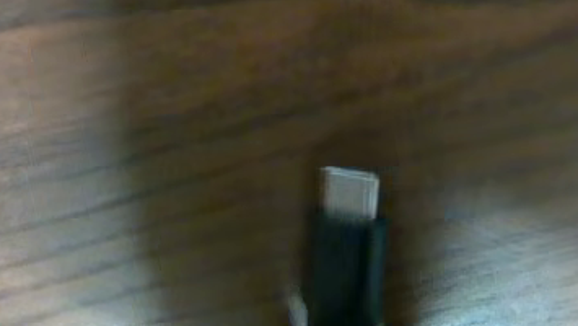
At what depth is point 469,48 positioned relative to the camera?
7.9 centimetres

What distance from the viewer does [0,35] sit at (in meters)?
0.085

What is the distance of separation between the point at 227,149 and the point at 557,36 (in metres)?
0.054

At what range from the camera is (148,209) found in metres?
0.091

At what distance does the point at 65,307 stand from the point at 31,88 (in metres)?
0.039

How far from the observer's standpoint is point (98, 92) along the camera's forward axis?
0.282 feet

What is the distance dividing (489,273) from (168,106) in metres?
0.061

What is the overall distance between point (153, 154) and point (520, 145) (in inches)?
2.33

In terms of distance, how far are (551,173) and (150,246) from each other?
0.068 meters

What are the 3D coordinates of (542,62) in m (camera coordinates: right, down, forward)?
(0.039, -0.015, 0.079)

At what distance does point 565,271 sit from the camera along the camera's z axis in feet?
0.286

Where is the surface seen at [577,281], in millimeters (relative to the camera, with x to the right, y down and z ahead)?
(51, 21, 88)

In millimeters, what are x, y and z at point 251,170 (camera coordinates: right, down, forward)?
(-6, 1, 87)

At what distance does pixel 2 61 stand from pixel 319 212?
0.055 m

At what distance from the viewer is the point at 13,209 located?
9.3 cm

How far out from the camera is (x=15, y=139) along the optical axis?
0.089 m

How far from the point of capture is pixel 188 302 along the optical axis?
3.74 inches

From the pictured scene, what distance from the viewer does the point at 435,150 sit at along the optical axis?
0.275ft
